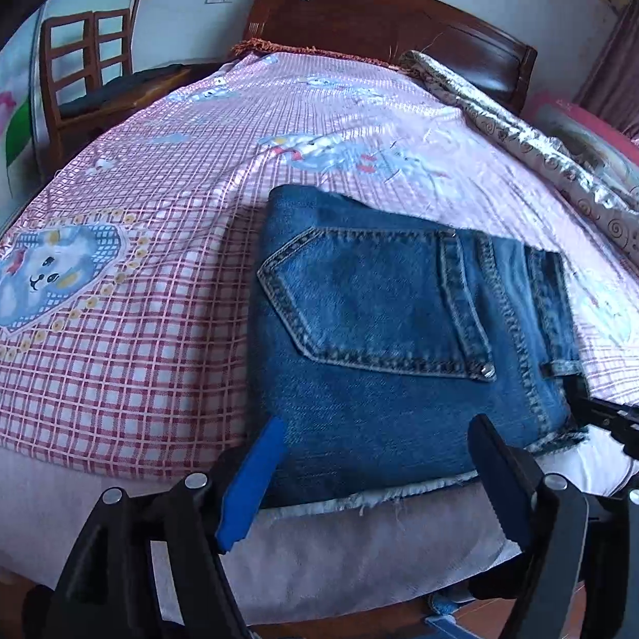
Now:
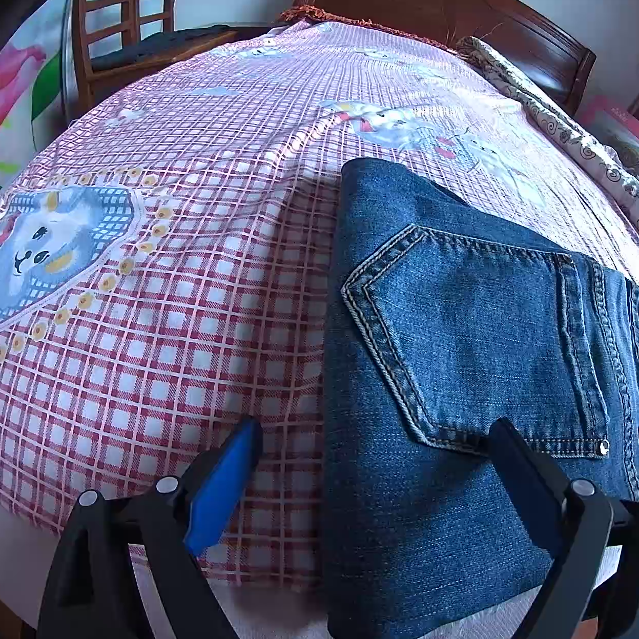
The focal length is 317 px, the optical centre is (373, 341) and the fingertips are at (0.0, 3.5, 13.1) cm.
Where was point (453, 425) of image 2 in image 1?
[336, 349]
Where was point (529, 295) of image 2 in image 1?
[406, 263]
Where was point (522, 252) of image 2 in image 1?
[405, 234]
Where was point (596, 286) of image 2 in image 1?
[483, 252]
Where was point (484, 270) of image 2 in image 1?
[367, 250]
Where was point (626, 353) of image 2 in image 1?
[521, 302]
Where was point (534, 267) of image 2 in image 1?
[413, 242]
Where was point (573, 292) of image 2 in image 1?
[452, 257]
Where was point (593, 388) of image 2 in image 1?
[473, 325]
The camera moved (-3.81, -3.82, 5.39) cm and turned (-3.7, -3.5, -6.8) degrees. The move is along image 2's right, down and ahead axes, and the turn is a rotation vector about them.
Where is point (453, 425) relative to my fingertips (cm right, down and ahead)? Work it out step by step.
Same point in image 1: (336, 349)
Lens distortion: small
Without the rotation = (336, 349) rotated by (3.7, 3.5, 6.8) degrees = (356, 325)
Parallax in y = 325 - 425 = -100 px
Pixels from centre = 325 - 341 = -16 px
Depth = (focal length × move down - pixels from centre × move ahead) / parallax = (317 × (-3.82) - (-16) × 5.39) / (-100) = (-1210.94 - (-86.24)) / (-100) = -1124.7 / (-100) = 11.2 cm
Right of the camera ≈ 3.0 cm
Down from the camera ≈ 3.1 cm
Offset = (right, down, depth) - fingertips = (3.0, 3.1, 11.2) - (0.0, 3.5, 13.1) = (3.0, -0.4, -1.9) cm
Between the fingers? maybe
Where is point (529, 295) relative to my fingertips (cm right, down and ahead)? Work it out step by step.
Same point in image 1: (406, 263)
Lens distortion: too large to triangulate
Estimated depth ≈ 14.7 cm
Right of the camera ≈ 8.0 cm
Down from the camera ≈ -2.3 cm
Offset = (right, down, depth) - fingertips = (8.0, -2.3, 14.7) - (0.0, 3.5, 13.1) = (8.0, -5.8, 1.6) cm
Between the fingers? no
